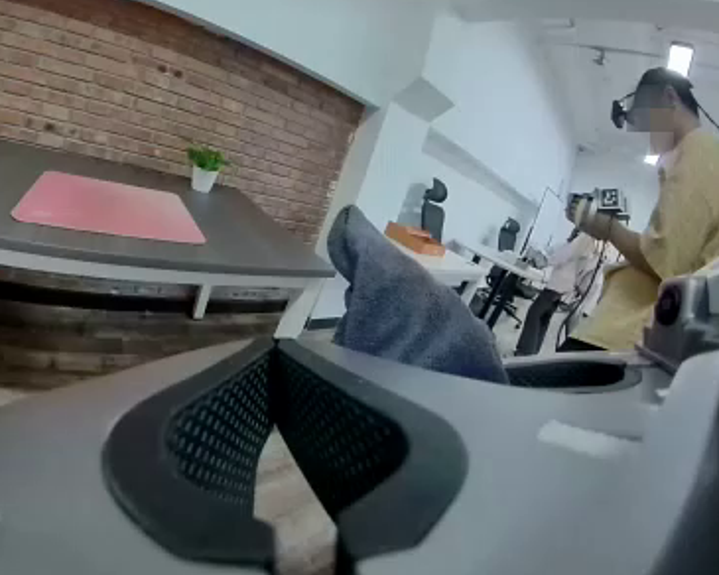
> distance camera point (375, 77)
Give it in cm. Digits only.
135.3
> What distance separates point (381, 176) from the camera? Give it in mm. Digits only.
1679
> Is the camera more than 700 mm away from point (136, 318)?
Yes
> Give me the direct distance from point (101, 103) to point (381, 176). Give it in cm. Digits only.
148.9
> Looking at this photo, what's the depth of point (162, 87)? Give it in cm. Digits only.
82.9
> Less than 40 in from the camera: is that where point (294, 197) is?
No
